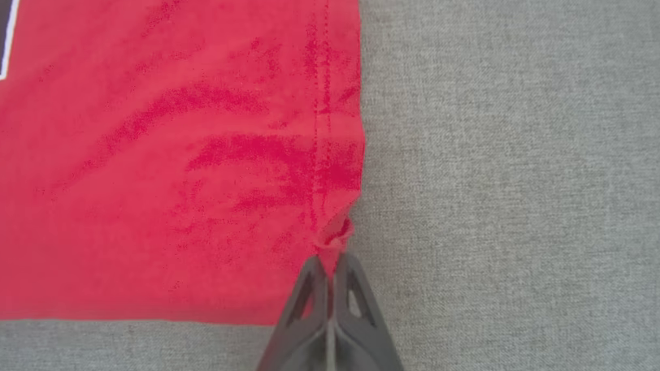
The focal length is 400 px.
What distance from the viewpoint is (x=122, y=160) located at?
6.23 inches

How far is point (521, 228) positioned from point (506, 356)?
48mm

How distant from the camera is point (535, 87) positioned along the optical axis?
155mm

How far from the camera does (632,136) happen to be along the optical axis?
0.148 meters

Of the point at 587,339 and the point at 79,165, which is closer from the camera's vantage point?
the point at 587,339

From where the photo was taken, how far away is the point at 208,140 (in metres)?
0.157

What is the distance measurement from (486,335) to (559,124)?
0.084 m

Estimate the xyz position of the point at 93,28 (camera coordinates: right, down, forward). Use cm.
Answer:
(-9.6, -6.3, 17.6)

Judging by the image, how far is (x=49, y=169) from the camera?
15.9cm

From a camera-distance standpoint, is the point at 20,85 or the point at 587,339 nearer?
the point at 587,339

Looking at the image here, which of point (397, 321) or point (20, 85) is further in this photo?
point (20, 85)

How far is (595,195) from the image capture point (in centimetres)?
14.4

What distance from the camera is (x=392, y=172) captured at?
0.496ft

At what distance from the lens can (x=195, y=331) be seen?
0.142 metres

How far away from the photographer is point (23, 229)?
0.153 metres

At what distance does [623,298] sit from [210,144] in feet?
0.537

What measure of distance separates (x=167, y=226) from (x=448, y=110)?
11.4cm

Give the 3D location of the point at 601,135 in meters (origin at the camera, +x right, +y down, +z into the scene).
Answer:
(0.102, -0.019, 0.149)

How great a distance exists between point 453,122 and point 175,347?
134 millimetres

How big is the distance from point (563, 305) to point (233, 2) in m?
0.173

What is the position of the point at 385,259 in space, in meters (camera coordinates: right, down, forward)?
(0.021, 0.027, 0.144)
